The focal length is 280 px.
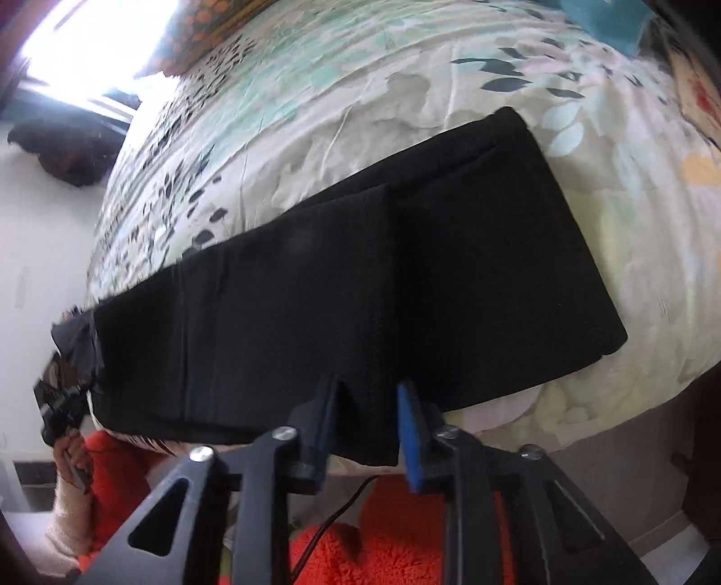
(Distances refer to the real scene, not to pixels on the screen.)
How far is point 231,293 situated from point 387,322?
0.106 metres

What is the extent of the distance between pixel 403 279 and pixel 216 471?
0.108 m

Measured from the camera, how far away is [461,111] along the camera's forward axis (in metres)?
0.132

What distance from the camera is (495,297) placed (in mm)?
112

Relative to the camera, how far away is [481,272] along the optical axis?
0.116 metres

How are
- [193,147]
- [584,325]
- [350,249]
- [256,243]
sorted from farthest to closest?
[193,147] → [256,243] → [350,249] → [584,325]

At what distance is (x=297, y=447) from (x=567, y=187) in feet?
0.523

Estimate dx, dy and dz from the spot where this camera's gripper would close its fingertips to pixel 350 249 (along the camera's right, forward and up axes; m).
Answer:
(-0.008, 0.003, 0.065)

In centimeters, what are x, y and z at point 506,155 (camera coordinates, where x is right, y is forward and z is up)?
(7.2, 11.2, 7.8)

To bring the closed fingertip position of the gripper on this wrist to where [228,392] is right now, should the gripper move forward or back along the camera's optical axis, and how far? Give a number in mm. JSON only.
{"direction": "forward", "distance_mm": 26}

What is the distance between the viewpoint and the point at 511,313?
0.108m

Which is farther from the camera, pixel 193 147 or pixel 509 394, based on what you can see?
pixel 193 147

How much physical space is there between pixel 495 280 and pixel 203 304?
18.6 centimetres

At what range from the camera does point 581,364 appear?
9.2 cm

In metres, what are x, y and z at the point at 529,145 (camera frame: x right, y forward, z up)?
(0.086, 0.106, 0.085)

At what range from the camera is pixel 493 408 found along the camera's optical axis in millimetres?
111

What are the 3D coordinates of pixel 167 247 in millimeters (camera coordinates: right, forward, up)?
(-248, 279, 78)

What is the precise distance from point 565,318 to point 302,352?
0.126 m

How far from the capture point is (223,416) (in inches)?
5.95

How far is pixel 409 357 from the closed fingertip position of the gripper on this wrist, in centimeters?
2.4

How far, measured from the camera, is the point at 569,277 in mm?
96

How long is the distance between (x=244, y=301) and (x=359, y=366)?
8.5cm

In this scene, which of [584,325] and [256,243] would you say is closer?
[584,325]

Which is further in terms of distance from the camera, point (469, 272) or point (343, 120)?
point (343, 120)

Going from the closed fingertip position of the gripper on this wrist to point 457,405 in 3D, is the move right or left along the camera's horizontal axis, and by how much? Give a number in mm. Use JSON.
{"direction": "right", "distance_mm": 40}

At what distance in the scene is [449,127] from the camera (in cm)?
13.4

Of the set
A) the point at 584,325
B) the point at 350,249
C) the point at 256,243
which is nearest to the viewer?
the point at 584,325
